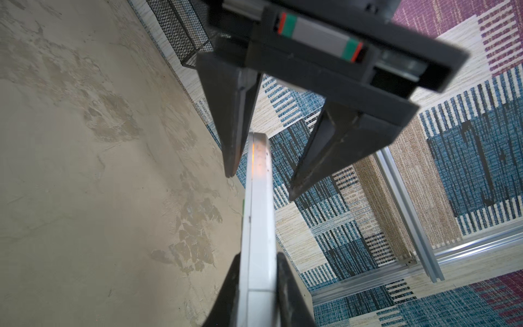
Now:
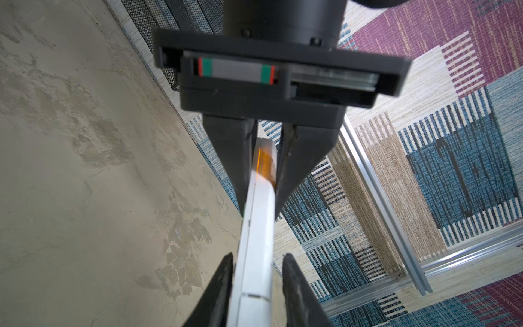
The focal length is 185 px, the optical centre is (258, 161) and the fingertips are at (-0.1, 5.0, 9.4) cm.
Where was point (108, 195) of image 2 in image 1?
[120, 171]
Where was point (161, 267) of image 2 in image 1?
[174, 243]
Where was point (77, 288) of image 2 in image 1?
[94, 259]
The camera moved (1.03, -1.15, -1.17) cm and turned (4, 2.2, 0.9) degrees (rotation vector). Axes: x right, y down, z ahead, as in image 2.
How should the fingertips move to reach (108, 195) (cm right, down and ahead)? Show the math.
In image 1: (120, 171)
Lens distortion: small
Without the rotation = (120, 171) rotated by (-4, -2.2, -0.9) degrees = (108, 187)
Shift in y = 187 - 195 = -8 px, too small to triangulate
Estimated depth ≈ 24.5 cm
Right of the camera ≈ -20.1 cm
Down from the camera ≈ 4.3 cm
From the fingertips = (right, down, depth) - fingertips = (-20.1, 4.3, 24.5) - (-0.1, 5.0, 9.4) = (-20.0, -0.7, 15.1) cm
Would closing now pinch that exact spot? no
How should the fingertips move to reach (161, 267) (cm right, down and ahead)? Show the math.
In image 1: (174, 243)
Lens distortion: small
Without the rotation = (174, 243) rotated by (-4, -2.2, -0.9) degrees = (164, 262)
Shift in y = 262 - 267 = -5 px, too small to triangulate
Estimated depth ≈ 26.4 cm
Right of the camera ≈ -13.9 cm
Down from the camera ≈ 14.2 cm
From the fingertips = (right, down, depth) - fingertips = (-13.9, 14.2, 26.4) - (-0.1, 5.0, 9.4) = (-13.8, 9.2, 17.0) cm
Would closing now pinch that exact spot? no
